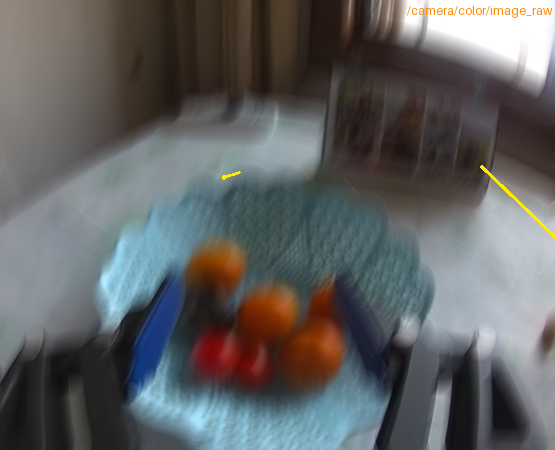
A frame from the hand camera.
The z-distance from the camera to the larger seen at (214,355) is 15 centimeters.
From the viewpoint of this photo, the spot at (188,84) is 76 centimeters away.
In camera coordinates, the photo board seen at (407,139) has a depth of 36 centimeters.
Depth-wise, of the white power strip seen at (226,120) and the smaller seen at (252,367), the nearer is the smaller.
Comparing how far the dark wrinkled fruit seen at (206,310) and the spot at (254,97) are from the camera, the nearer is the dark wrinkled fruit seen at (206,310).
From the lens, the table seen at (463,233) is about 30 centimeters away.
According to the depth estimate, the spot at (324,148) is 38 centimeters from the camera.
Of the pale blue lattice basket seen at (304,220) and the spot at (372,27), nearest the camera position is the pale blue lattice basket seen at (304,220).
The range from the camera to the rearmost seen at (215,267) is 20 centimeters.
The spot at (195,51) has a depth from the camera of 69 centimeters.
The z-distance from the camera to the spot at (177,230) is 22 centimeters.
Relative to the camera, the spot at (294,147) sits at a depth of 45 centimeters.
